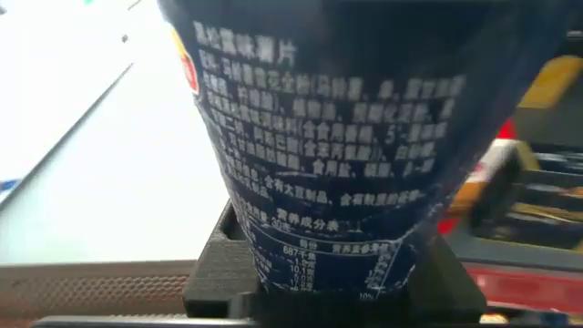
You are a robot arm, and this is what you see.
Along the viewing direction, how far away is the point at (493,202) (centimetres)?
25.6
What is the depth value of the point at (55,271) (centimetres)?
35.5
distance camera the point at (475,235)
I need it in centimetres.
27.9
